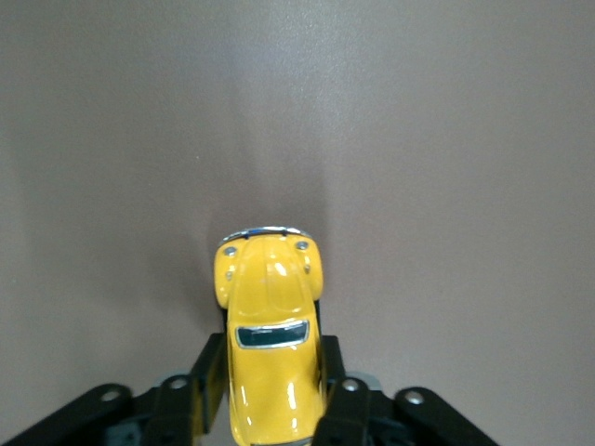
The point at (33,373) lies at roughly 165 mm from the camera.
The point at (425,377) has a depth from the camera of 186 mm.
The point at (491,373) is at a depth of 190 mm.
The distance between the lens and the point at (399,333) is 183 mm.
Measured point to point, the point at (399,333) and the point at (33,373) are 175 mm apart.
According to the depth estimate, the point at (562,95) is 182 mm from the camera.
